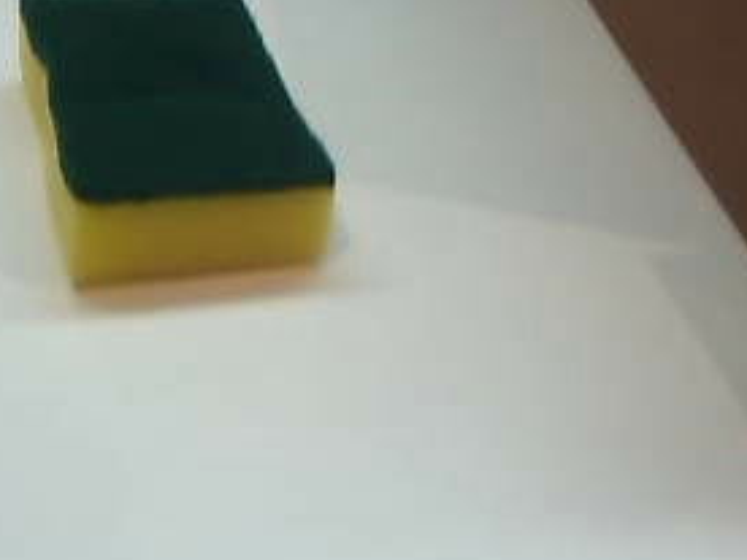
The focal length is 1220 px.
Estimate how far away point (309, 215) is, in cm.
31.9
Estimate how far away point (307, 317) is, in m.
0.31
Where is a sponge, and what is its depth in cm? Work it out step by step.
Location: (190, 169)
Opposite edges: (45, 140), (298, 113)
Span in the image = sqrt((298 - 45)^2 + (140 - 113)^2) = 254 px
True span ≈ 6.9 cm
Distance from the camera = focal length * true span / span in the image = 1220 * 6.9 / 254 = 33.1 cm
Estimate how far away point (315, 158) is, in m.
0.32
